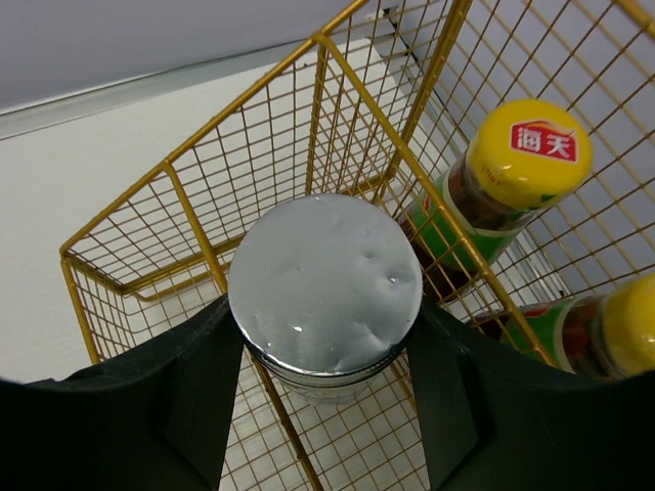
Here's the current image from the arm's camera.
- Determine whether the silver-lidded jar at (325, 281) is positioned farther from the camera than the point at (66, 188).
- no
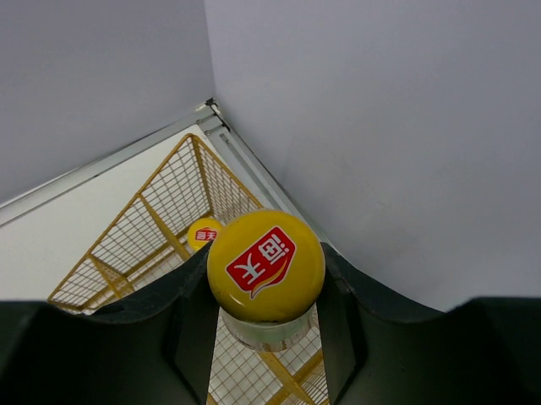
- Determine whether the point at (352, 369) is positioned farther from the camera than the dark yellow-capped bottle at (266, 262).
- no
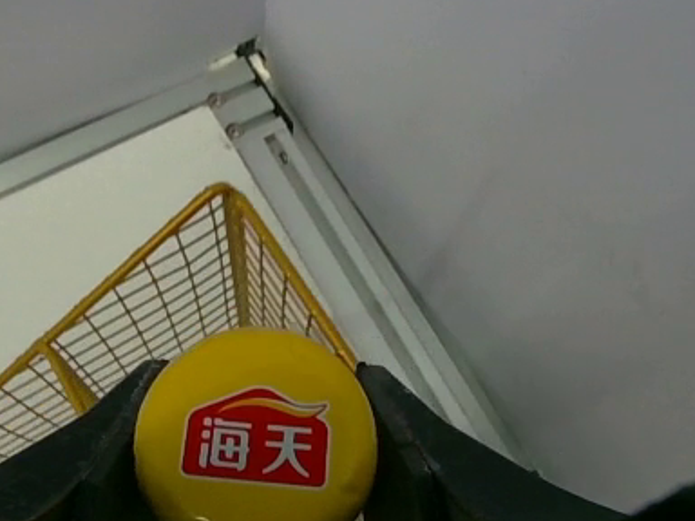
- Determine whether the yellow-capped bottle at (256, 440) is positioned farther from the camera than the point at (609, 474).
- no
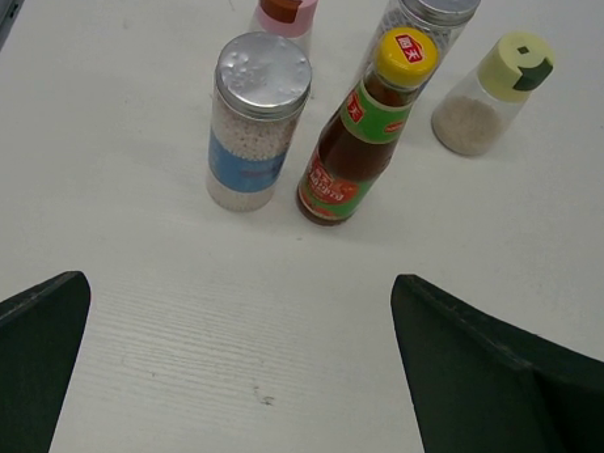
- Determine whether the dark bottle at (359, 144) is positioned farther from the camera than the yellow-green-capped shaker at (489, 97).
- no
